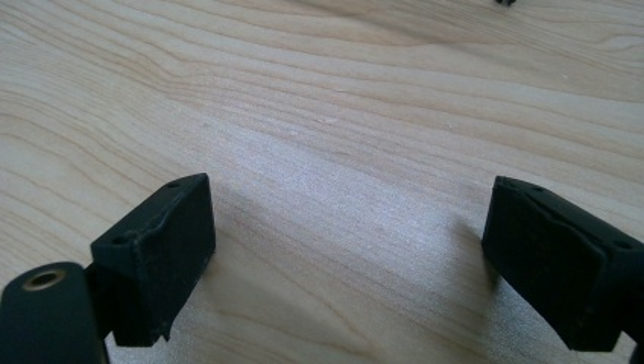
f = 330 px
**Question:** Depth check: is the spot at pixel 448,203 in front of the spot at pixel 78,285 from the camera's point of view? Answer yes or no.
**Answer:** no

**Question:** What's farther from the viewpoint: the spot at pixel 116,106 or the spot at pixel 137,210? Reply in plain English.
**Answer:** Probably the spot at pixel 116,106.

**Question:** How far is the spot at pixel 116,106 from the spot at pixel 612,43? (in inches) Reply in plain English.
**Answer:** Best guess: 8.0 inches.

**Question:** How far back from the lens is the spot at pixel 612,43? (in inches) Reply in plain English.
**Answer:** About 5.5 inches.

**Question:** Estimate depth: the spot at pixel 138,41. (in inches) Reply in plain English.
**Answer:** That's 5.5 inches.

**Question:** Tell me the distance between the spot at pixel 94,82 and the spot at pixel 137,210. (in inches) Reply in plain English.
**Answer:** Somewhere around 3.5 inches.

**Question:** Is the spot at pixel 94,82 more than 3 inches from where the picture was taken? Answer yes or no.
**Answer:** yes

